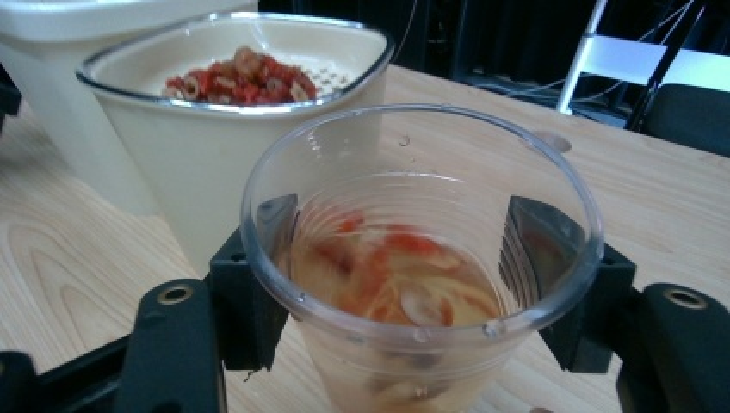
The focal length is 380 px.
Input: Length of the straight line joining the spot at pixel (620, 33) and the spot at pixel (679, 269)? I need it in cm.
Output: 180.1 centimetres
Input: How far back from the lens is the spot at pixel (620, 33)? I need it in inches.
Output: 63.3 inches
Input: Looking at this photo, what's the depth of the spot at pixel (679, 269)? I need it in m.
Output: 0.259 metres
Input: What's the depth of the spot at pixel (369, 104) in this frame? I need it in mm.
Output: 187 millimetres
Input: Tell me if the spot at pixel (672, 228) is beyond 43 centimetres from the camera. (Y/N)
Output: N
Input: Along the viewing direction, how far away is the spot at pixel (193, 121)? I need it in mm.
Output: 151 millimetres
